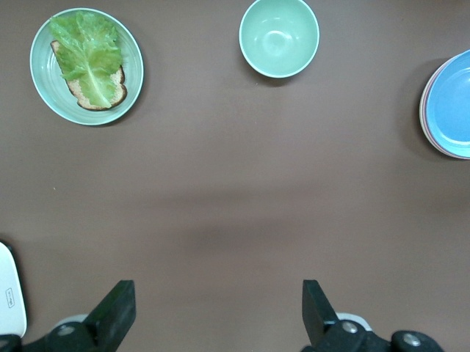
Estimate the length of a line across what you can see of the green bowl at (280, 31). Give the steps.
Actual span ≈ 13.6 cm
Opposite edges: (239, 38), (319, 38)
Span in the image = 319 - 239 = 80 px
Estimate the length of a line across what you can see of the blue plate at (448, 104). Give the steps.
Actual span ≈ 15.8 cm
Opposite edges: (447, 64), (447, 151)
Span in the image = 151 - 64 = 87 px
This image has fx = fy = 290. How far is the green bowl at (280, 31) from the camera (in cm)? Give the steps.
Depth = focal length * actual span / span in the image = 290 * 13.6 / 80 = 49.3 cm
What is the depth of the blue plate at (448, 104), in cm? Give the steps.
Depth = focal length * actual span / span in the image = 290 * 15.8 / 87 = 52.7 cm
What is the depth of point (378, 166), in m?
0.564
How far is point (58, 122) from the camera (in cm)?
54.3
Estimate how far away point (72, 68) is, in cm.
49.9
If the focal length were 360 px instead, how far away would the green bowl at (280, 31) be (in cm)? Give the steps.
Depth = focal length * actual span / span in the image = 360 * 13.6 / 80 = 61.2 cm
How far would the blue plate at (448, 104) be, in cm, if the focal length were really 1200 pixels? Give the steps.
Depth = focal length * actual span / span in the image = 1200 * 15.8 / 87 = 217.9 cm
